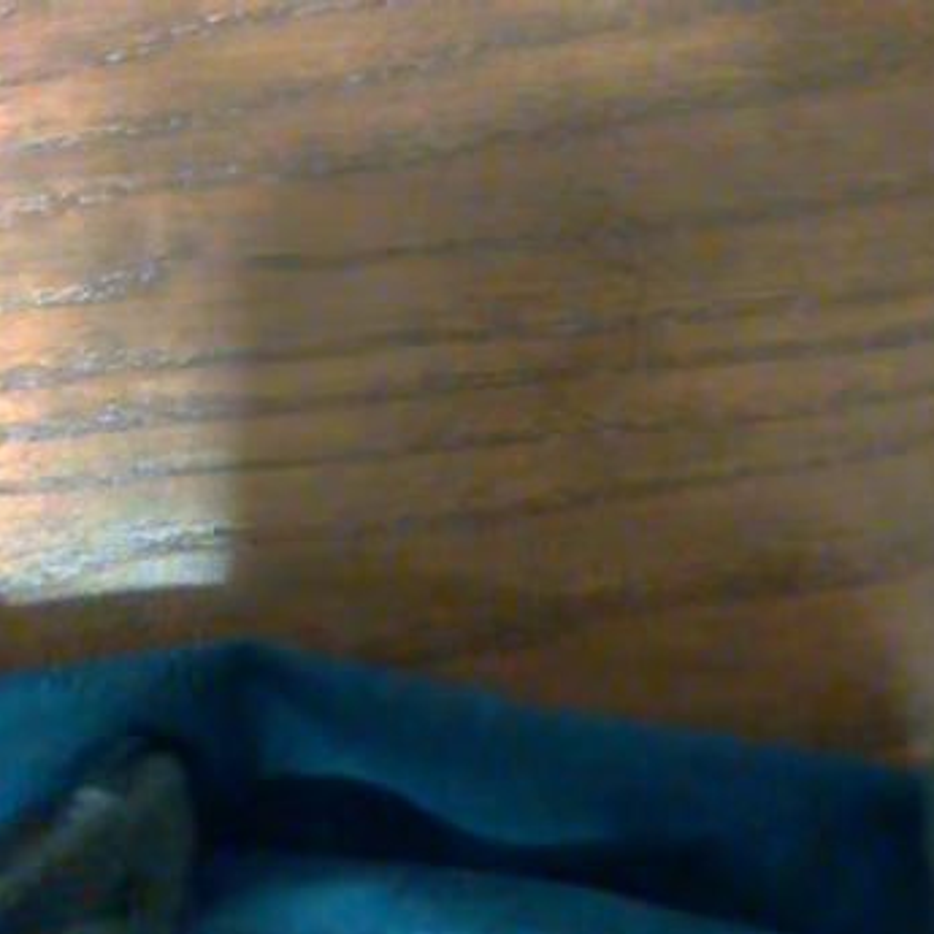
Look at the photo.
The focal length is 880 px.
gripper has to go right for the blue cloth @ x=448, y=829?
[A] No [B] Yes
A
